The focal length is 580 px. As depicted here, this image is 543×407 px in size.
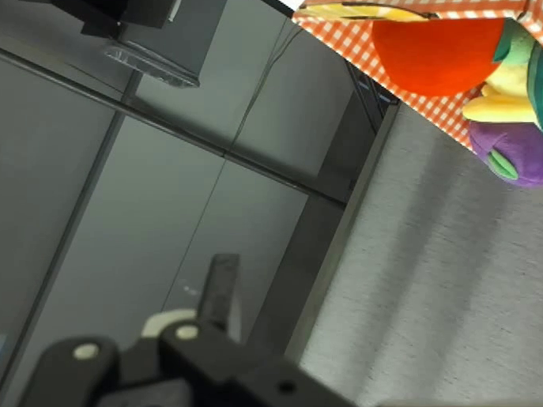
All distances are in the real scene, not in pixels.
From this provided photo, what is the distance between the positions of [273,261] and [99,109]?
1228mm

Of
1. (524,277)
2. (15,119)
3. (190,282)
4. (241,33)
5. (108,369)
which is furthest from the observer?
(190,282)

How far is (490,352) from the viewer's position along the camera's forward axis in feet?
4.289

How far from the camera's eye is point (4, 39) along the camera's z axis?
90.58 inches

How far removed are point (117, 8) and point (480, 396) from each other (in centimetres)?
168.0

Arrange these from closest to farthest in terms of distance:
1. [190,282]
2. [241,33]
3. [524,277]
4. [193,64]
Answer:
[524,277], [193,64], [241,33], [190,282]

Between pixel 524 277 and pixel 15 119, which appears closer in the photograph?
pixel 524 277

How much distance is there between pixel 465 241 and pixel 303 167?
1.732 meters

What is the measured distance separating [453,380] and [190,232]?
1762mm

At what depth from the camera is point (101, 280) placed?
2746 mm

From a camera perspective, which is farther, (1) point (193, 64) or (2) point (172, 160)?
(2) point (172, 160)

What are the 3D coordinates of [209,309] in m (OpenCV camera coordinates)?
(-0.013, 0.023, 0.127)

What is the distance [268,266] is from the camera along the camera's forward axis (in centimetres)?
316.6

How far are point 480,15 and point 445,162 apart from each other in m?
1.304

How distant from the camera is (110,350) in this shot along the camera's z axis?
0.109 metres

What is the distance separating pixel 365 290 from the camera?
1609mm

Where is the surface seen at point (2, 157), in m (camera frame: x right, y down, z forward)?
(-1.107, -0.189, 2.412)

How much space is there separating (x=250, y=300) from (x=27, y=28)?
1725 mm

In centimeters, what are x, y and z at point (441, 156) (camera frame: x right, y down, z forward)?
(45.2, -12.6, 153.3)

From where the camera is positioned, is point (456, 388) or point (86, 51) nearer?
point (456, 388)

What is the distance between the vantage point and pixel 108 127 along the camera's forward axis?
8.448 feet

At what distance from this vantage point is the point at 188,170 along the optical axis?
2.791 metres

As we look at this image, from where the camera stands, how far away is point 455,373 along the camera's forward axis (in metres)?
1.356
